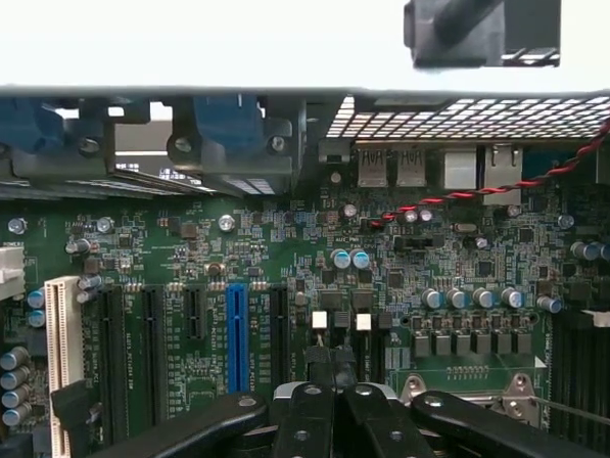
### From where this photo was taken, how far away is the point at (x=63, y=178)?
Estimated at 9 cm.

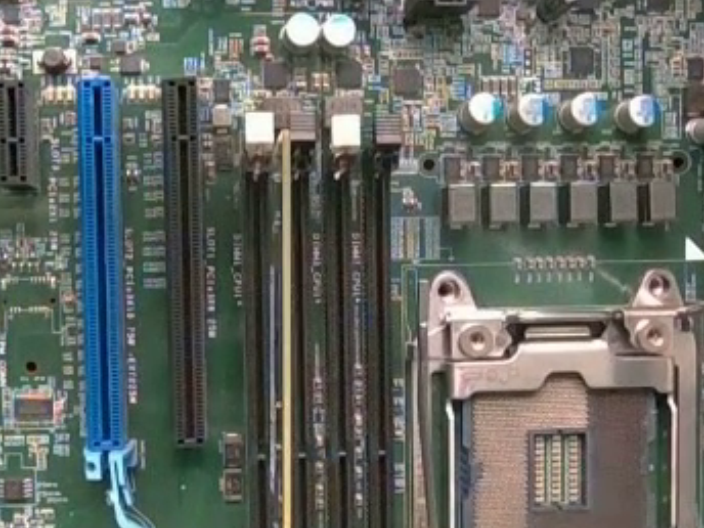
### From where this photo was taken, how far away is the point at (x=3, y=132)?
Estimated at 19 cm.

